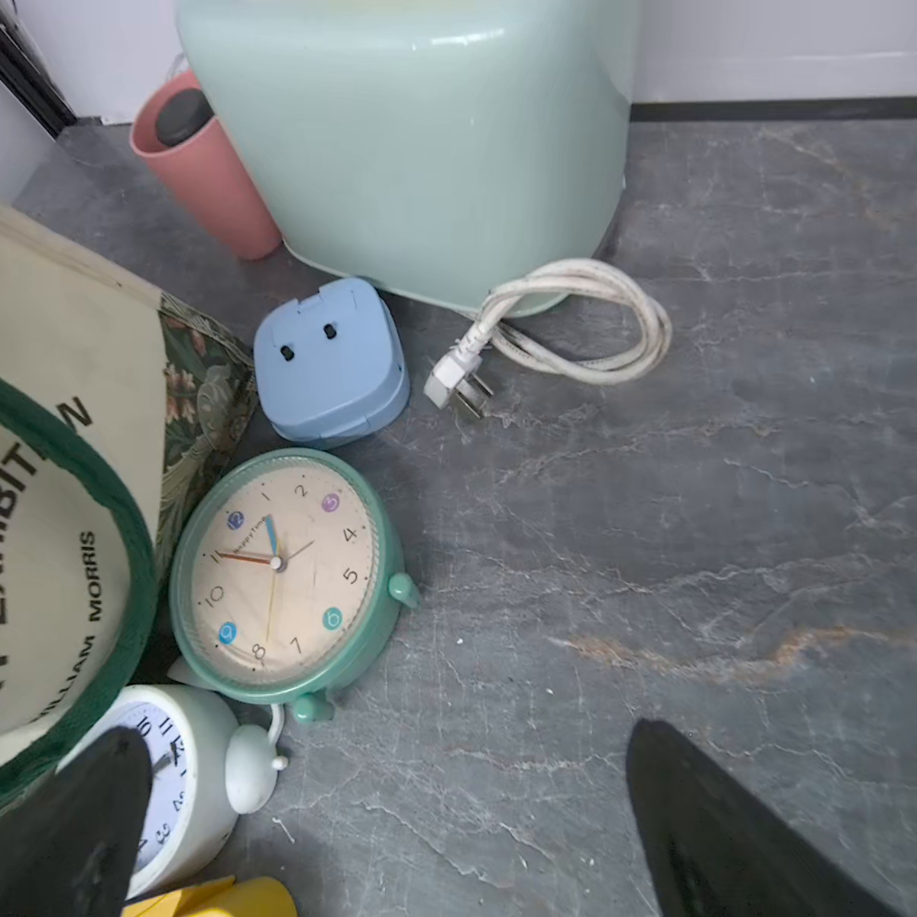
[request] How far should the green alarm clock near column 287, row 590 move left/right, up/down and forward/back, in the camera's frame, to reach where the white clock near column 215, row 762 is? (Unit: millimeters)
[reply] left 33 mm, down 75 mm, back 11 mm
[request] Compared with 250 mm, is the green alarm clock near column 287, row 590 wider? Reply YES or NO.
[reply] NO
